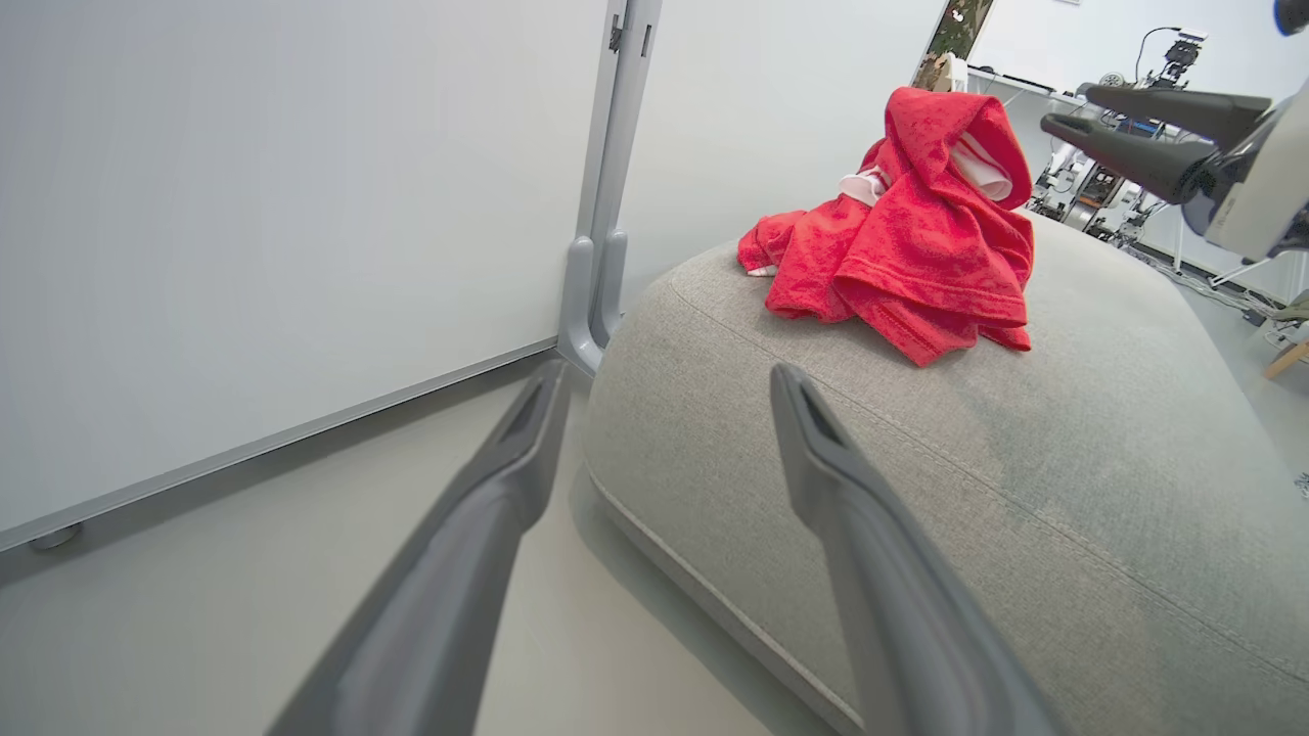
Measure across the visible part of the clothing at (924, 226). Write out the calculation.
Actual span: about 20.0 cm
Endpoints: (760, 221), (1030, 230)
Apparent span = sqrt((1030 - 760)^2 + (230 - 221)^2) = 270 px
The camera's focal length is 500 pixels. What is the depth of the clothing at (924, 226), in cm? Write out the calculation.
Depth = focal length * actual span / apparent span = 500 * 20.0 / 270 = 37.0 cm
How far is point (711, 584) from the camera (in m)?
0.431
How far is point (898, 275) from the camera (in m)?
0.346
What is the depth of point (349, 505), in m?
0.533
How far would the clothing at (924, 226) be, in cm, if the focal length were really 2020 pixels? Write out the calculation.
Depth = focal length * actual span / apparent span = 2020 * 20.0 / 270 = 149.6 cm
